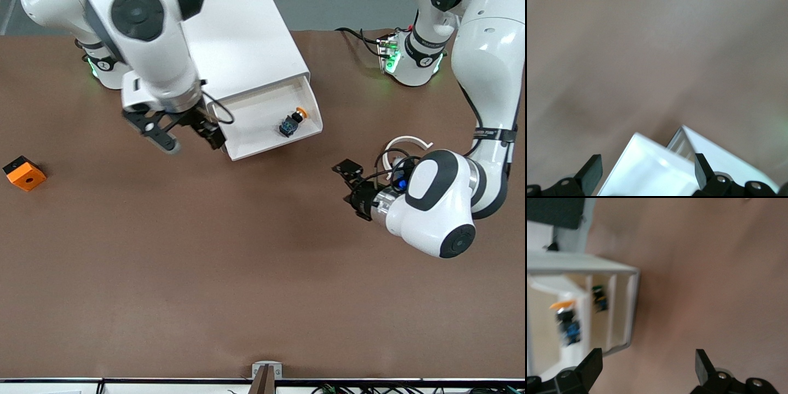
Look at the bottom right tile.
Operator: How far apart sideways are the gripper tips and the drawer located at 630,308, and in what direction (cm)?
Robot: 8.1 centimetres left
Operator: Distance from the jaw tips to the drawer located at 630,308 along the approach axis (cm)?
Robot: approx. 35.0 centimetres
